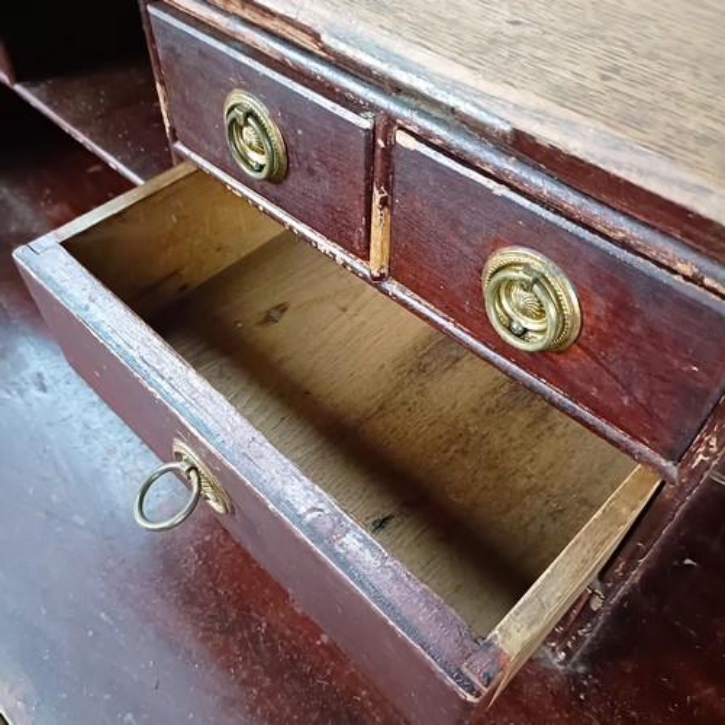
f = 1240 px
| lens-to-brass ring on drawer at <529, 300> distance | 40.6 cm. |
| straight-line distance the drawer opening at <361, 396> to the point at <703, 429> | 20.1 cm. |
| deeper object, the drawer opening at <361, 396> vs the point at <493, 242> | The drawer opening at <361, 396>. |
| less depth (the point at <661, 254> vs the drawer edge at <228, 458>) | The point at <661, 254>. |
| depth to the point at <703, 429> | 39.1 cm. |
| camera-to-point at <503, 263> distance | 40.7 cm. |
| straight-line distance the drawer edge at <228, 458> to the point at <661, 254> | 16.4 cm. |
